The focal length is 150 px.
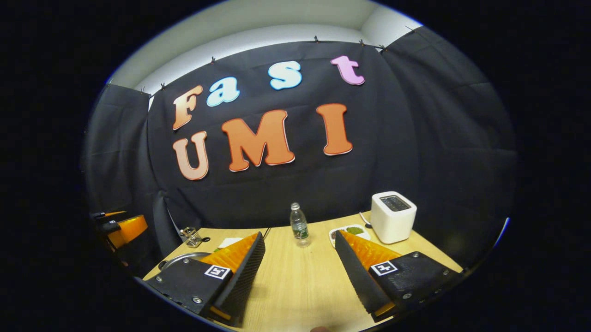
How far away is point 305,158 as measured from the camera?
2.403 feet

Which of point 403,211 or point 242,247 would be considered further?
point 403,211

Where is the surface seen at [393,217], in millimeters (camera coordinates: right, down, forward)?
(302, 171, 368)

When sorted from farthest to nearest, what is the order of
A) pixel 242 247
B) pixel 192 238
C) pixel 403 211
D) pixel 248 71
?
pixel 248 71 → pixel 192 238 → pixel 403 211 → pixel 242 247

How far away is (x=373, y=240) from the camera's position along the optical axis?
1.472ft

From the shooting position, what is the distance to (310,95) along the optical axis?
68.4cm

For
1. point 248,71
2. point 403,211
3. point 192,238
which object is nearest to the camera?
point 403,211

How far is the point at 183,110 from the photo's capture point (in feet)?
2.13

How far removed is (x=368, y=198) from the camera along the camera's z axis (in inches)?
29.73

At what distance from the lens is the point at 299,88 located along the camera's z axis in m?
0.68

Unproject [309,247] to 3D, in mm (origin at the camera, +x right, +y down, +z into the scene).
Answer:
(53, 351, 514)

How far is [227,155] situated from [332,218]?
0.69 metres

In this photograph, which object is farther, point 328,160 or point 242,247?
point 328,160

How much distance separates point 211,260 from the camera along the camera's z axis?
0.08 m

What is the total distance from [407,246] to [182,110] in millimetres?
1364

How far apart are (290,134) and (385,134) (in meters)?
0.53

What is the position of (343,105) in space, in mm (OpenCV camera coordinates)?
(252, -387, 691)

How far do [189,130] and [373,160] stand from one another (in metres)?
1.07

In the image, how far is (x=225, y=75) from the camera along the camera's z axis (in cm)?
65.0

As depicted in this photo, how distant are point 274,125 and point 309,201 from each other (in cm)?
48.2

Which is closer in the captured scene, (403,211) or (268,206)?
(403,211)

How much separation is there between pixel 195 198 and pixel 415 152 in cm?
142.3

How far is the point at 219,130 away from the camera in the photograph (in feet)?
2.29
